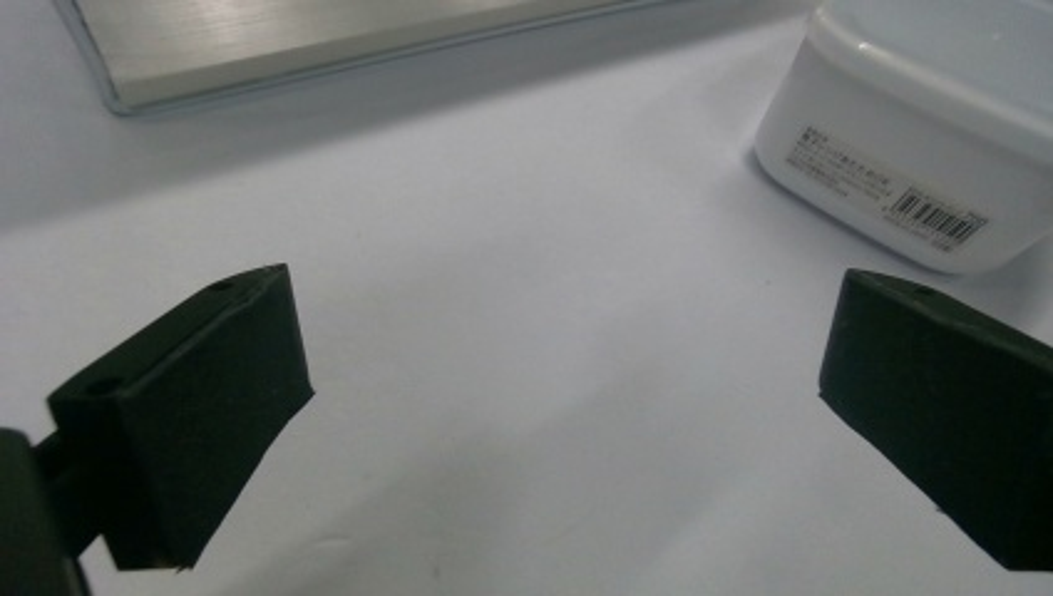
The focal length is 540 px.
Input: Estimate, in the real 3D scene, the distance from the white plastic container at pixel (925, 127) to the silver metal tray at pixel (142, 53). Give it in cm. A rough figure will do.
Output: Approximately 28 cm
